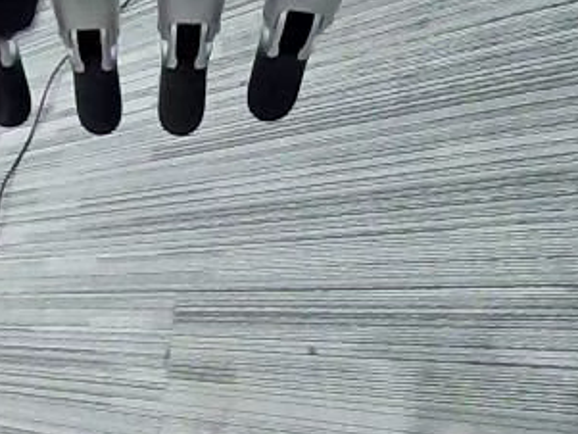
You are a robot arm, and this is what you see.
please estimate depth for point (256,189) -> Depth: 65.4 centimetres.
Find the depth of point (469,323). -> I'd say 53.5 centimetres.
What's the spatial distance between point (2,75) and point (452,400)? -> 46.5 centimetres or so.
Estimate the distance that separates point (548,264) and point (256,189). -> Looks like 27.7 centimetres.
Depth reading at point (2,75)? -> About 15.3 centimetres from the camera.
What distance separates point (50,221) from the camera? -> It's about 76.9 centimetres away.
